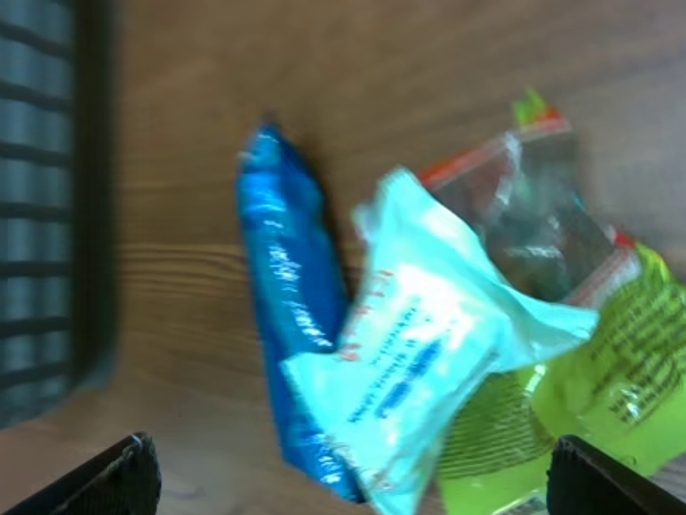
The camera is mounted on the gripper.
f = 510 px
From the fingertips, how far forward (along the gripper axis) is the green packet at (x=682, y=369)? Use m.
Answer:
0.075
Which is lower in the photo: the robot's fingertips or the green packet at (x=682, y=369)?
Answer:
the robot's fingertips
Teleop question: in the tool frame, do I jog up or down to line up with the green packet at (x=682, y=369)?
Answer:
down
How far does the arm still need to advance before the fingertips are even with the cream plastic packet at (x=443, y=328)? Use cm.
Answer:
7.4
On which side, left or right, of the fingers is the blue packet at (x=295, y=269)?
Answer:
left
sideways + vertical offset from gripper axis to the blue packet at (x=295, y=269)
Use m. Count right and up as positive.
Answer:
-0.028, -0.029
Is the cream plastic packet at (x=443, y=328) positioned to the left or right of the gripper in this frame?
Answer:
right
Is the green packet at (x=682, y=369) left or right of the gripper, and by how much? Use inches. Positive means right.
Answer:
4.6
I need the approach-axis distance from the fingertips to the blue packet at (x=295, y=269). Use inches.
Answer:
6.1
